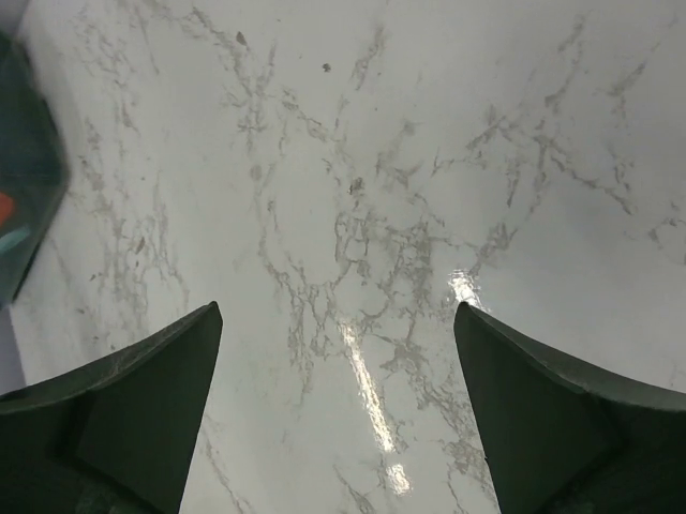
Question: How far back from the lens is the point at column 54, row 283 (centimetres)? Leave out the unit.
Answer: 59.8

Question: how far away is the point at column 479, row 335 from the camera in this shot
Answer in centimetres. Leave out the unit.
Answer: 12.6

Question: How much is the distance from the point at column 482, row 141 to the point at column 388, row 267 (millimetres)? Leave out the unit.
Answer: 92

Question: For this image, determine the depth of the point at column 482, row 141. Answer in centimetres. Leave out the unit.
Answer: 22.4

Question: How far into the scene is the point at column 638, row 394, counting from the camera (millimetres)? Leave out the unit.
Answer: 73

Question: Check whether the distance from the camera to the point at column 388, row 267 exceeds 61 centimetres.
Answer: no

